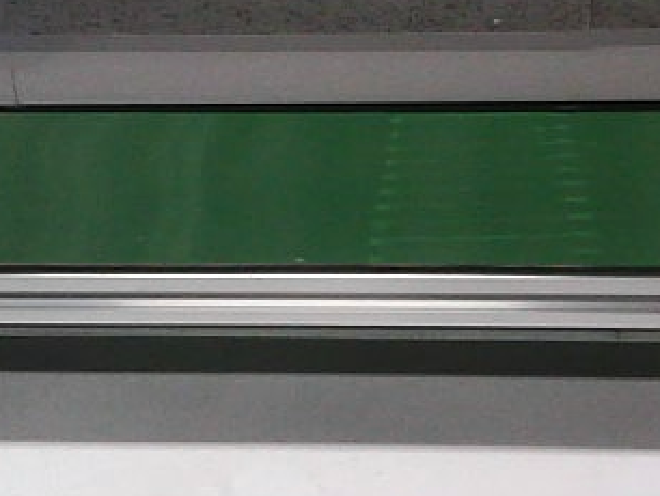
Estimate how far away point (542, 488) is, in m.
0.356
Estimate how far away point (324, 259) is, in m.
0.361
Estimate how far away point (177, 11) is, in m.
0.658
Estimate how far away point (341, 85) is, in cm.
69.6
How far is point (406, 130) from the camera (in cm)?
47.2
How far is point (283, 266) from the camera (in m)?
0.362
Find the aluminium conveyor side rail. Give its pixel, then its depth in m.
(279, 302), 0.367 m
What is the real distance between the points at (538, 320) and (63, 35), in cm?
44.6
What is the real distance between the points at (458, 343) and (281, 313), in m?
0.094
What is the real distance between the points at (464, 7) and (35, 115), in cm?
27.3
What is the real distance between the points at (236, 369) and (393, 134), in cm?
12.3
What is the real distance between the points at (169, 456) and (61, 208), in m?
0.103
